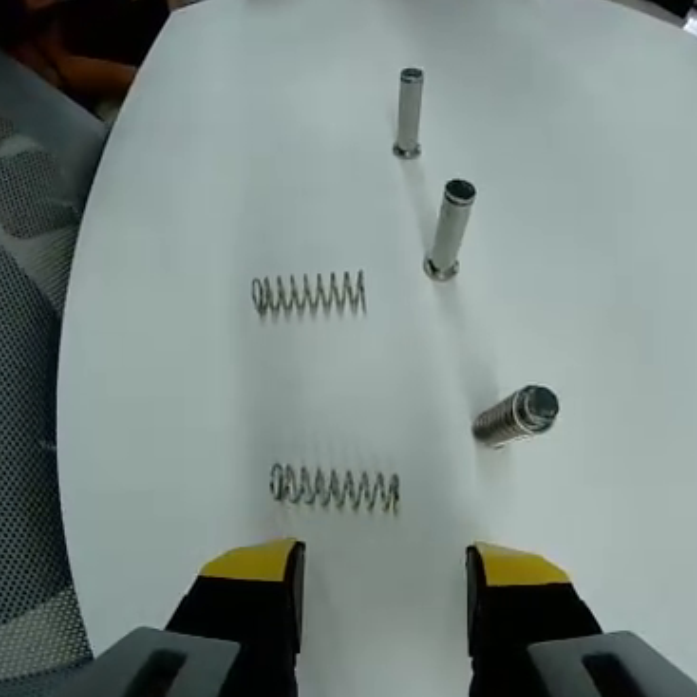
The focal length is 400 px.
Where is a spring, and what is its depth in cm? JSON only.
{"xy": [291, 487], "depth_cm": 16.3}
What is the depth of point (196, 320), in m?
0.185
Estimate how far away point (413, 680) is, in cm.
13.9
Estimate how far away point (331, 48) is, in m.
0.253
